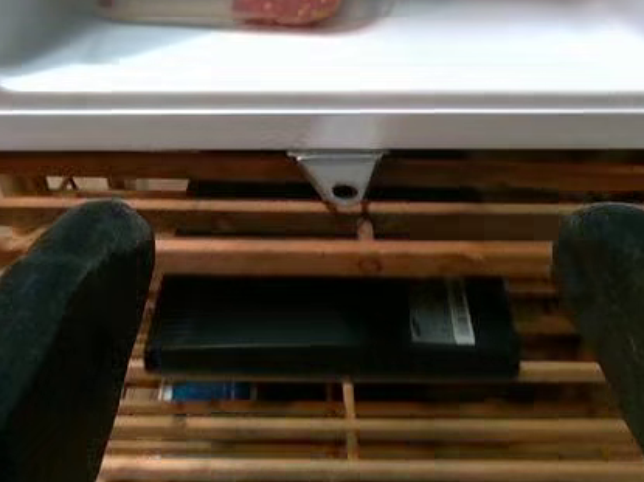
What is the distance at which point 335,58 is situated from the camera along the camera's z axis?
1.080 feet

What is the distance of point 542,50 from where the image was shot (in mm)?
339

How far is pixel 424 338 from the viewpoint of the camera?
1.406 ft

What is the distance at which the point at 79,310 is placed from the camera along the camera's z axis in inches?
2.76

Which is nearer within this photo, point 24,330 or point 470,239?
point 24,330

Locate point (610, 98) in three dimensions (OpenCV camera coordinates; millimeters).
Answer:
(143, -71, 309)

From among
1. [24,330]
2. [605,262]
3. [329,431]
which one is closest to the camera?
[24,330]

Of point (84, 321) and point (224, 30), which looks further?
point (224, 30)

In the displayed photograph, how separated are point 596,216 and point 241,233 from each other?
228 mm

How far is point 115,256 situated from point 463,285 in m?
0.39

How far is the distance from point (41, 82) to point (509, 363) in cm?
33.3

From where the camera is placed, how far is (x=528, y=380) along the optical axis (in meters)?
0.44

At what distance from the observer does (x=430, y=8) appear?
384mm

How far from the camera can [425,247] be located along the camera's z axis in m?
0.28

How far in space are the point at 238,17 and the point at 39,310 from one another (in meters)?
0.33

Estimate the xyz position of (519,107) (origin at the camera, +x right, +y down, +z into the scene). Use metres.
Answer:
(0.099, -0.067, 0.312)

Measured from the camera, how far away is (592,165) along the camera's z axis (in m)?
0.34

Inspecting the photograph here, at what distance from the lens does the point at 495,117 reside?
0.31 m

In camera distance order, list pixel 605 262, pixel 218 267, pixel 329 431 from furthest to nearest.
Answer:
pixel 329 431 → pixel 218 267 → pixel 605 262

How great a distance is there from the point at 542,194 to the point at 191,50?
20.8cm

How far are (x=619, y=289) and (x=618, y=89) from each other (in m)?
0.26

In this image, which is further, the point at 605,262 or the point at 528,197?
the point at 528,197

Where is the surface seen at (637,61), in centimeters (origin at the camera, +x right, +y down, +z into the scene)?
(16.5, -9.4, 32.5)
